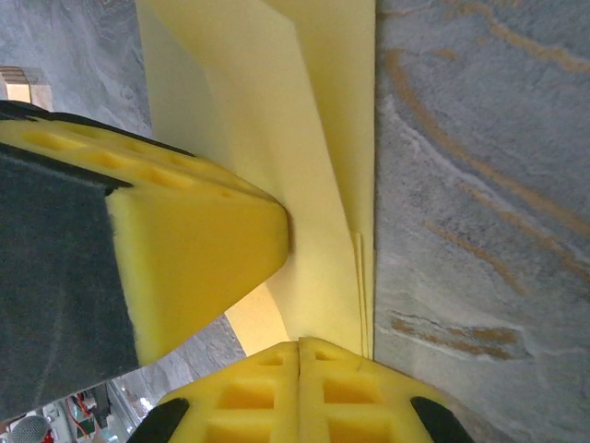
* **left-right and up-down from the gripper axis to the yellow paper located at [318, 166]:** 0.4 cm right, 5.0 cm up
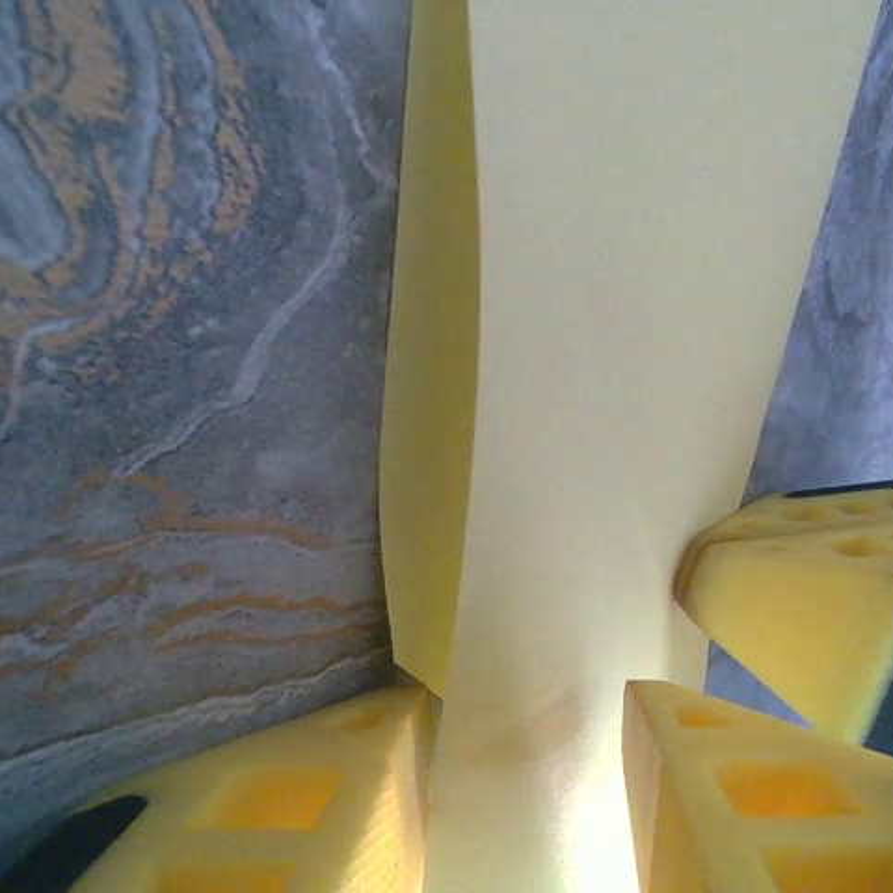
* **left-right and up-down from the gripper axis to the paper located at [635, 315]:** 1.6 cm right, 4.3 cm up
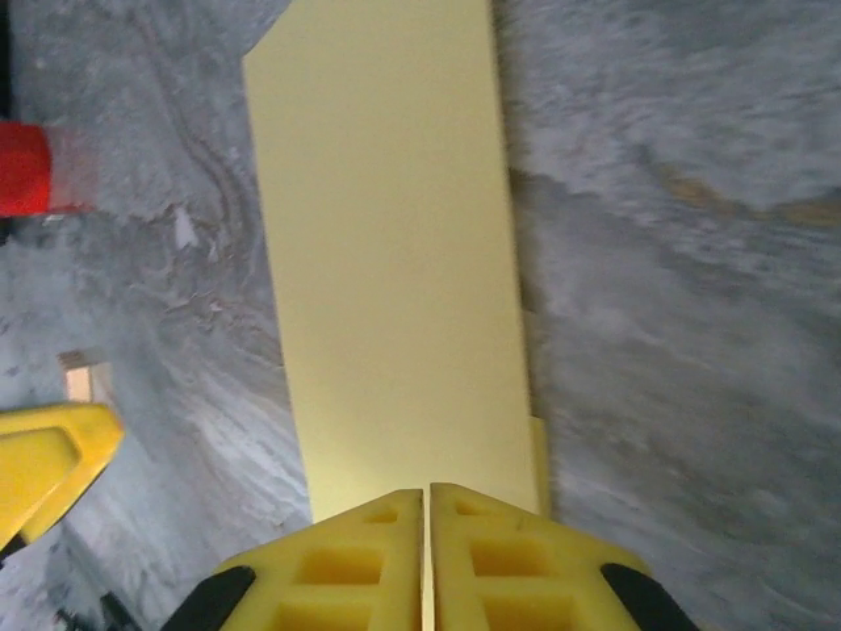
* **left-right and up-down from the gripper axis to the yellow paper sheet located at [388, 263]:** 0.9 cm left, 2.8 cm up
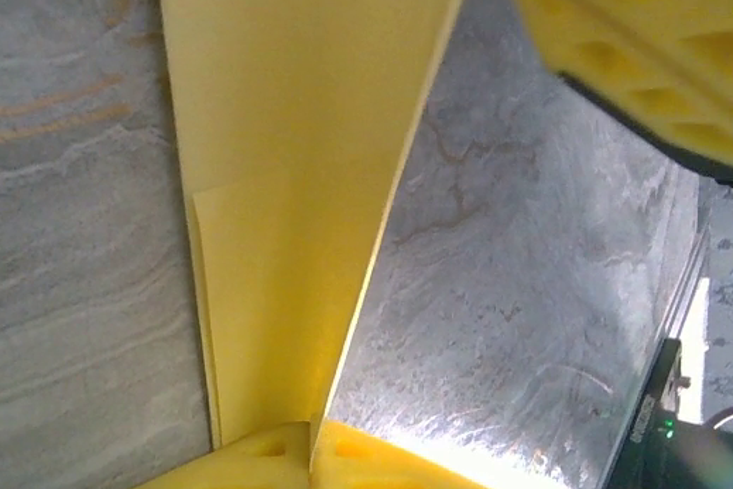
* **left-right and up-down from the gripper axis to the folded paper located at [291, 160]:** 0.2 cm left, 4.7 cm up
